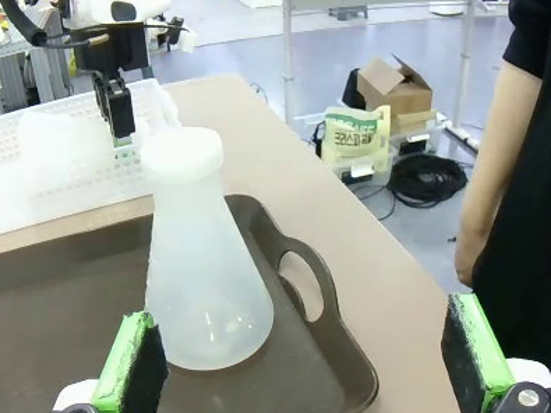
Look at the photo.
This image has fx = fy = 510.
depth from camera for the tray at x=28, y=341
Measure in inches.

15.7 inches.

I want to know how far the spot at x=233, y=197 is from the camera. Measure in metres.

0.516 metres.

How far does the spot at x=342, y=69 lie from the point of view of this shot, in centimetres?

355.9 centimetres.

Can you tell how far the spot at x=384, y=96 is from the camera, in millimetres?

2091 millimetres.

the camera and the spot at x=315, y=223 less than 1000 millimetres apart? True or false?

True.

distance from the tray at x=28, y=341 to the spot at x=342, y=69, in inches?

134.8 inches.

